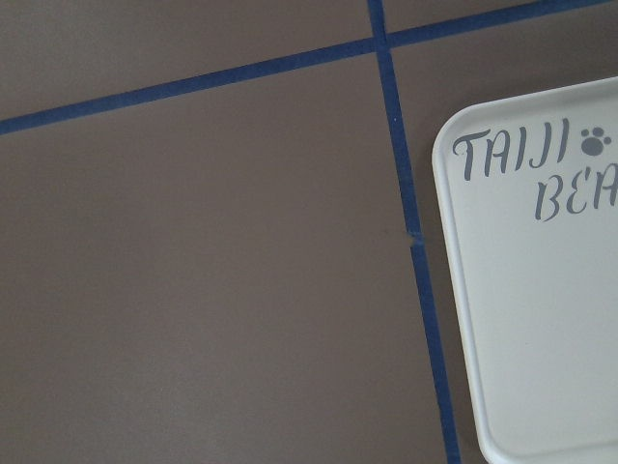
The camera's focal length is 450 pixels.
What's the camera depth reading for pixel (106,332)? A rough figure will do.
0.34 metres.
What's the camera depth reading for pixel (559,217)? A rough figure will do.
0.31 metres.
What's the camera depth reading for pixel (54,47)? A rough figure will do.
0.32 metres.
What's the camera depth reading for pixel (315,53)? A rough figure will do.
0.31 metres.
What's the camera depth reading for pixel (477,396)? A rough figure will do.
0.32 metres.
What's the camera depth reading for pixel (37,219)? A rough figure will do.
0.33 metres.
